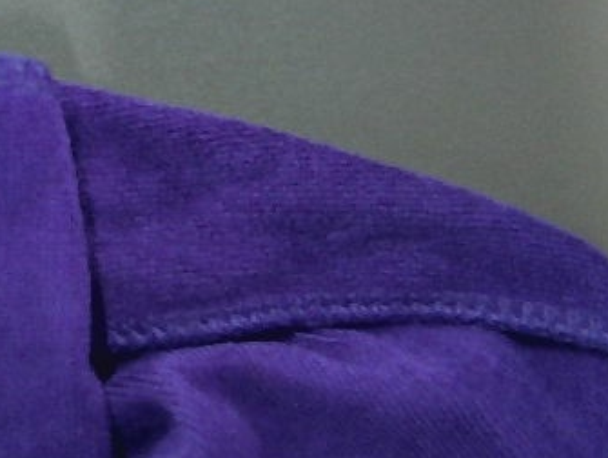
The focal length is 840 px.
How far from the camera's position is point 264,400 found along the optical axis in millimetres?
148

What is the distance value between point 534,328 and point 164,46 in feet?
0.294

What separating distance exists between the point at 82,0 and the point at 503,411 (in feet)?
0.364

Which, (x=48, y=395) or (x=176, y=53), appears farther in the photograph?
(x=176, y=53)

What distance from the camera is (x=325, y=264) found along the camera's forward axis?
0.163 m

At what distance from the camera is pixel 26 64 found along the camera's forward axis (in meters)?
0.140

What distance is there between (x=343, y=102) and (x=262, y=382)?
0.058 m

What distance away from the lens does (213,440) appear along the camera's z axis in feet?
0.464

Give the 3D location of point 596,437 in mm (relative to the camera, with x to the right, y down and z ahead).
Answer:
(54, 39, 162)

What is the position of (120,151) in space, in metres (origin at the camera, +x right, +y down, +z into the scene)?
(-0.035, -0.015, 0.157)

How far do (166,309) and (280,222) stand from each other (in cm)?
2.7

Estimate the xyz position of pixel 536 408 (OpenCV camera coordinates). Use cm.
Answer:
(4.3, 3.3, 15.9)

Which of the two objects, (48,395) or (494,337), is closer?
(48,395)

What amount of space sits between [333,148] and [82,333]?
0.192ft

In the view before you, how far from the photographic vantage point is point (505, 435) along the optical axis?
155 millimetres

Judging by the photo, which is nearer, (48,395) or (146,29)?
(48,395)

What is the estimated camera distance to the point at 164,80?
16.4 centimetres

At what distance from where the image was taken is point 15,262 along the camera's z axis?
0.457 ft

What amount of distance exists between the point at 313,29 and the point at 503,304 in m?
0.065

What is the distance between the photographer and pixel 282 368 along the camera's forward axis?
15.0 cm

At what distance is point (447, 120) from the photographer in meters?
0.171
